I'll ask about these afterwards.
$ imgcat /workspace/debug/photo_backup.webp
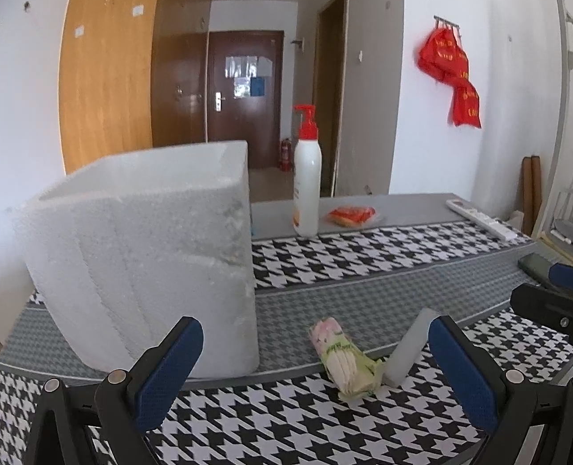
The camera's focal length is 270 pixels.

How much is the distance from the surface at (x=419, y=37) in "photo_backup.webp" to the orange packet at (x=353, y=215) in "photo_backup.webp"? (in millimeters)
approx 1332 mm
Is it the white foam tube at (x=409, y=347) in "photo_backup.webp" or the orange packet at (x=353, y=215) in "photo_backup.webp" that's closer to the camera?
That's the white foam tube.
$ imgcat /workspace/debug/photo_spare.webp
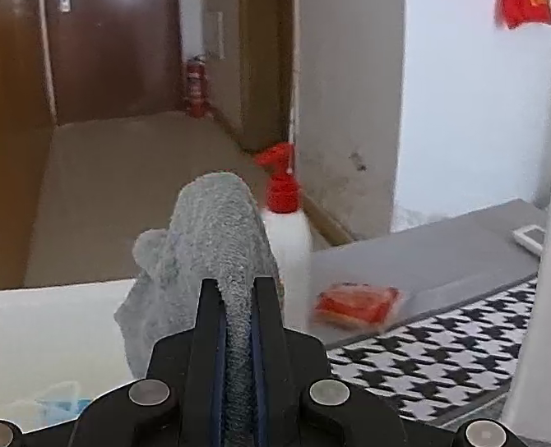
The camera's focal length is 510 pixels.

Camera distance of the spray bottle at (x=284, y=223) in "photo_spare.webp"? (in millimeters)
Estimated at 400 mm.
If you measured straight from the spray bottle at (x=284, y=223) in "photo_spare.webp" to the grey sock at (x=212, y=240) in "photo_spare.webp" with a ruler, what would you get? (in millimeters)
I get 279 mm.
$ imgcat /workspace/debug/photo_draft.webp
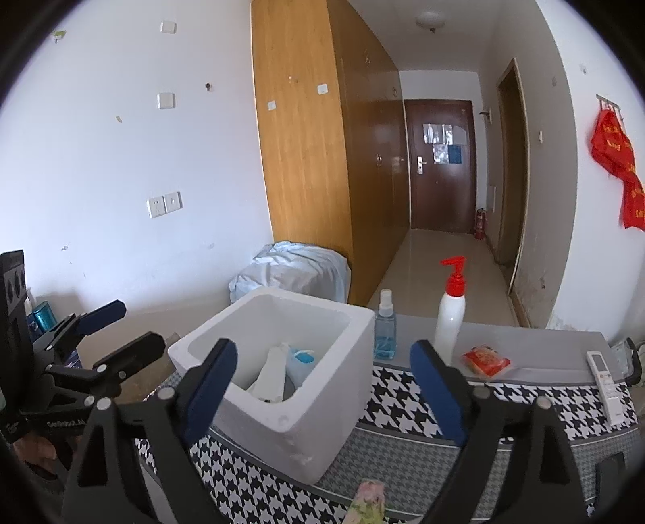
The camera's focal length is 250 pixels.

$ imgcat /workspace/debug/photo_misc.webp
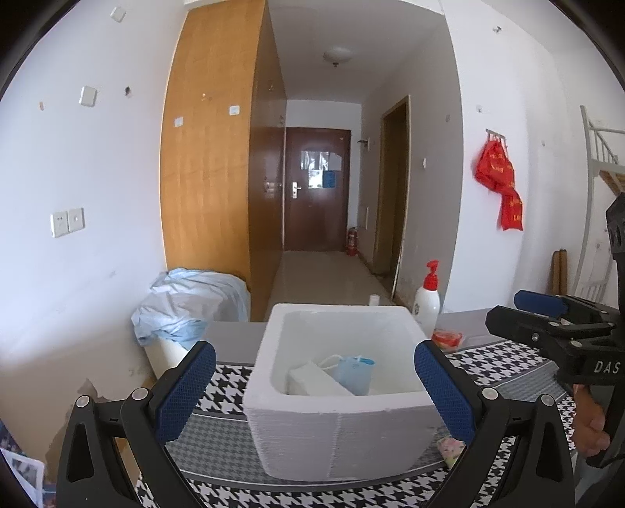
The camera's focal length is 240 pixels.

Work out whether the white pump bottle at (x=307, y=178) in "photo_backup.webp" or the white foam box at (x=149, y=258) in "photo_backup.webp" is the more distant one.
The white pump bottle, I'd say.
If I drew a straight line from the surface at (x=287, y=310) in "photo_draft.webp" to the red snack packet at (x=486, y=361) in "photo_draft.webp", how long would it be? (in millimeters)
334 mm
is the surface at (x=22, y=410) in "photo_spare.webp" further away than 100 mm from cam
Yes.
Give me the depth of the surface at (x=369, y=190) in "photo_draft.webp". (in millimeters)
About 1678 mm.
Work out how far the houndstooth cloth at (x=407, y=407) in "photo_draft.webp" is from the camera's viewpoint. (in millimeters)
It's 309 mm away.
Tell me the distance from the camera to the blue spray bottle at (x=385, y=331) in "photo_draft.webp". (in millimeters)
Maybe 391 mm.
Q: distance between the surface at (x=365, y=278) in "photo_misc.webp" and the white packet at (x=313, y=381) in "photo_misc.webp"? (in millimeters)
~2692 mm
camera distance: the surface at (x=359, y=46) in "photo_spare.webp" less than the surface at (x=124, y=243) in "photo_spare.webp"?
Yes.
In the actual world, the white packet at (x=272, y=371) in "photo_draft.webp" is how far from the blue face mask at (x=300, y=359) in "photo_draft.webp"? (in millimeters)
65 mm or so.
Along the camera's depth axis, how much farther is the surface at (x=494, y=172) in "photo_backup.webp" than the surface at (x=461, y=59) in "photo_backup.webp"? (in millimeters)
The surface at (x=494, y=172) in "photo_backup.webp" sits 503 mm further back.
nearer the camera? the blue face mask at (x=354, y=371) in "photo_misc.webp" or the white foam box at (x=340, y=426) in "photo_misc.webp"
Looks like the white foam box.
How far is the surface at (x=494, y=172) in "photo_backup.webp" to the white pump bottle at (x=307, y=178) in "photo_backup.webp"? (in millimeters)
Roughly 1900 mm in a straight line.
